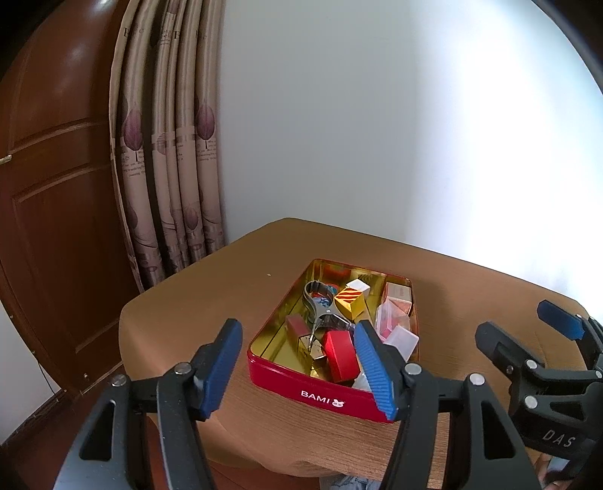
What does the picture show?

Black gripper arms with blue tips are in front of a brown-covered table holding an open red and gold tin of small blocks, with a curtain and a brown door to the left.

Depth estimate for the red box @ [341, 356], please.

23.9 centimetres

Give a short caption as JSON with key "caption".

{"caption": "Gripper arms reaching toward a table with a tin of small blocks"}

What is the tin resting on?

A table with a brown cover

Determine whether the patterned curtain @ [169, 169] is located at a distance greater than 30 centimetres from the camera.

yes

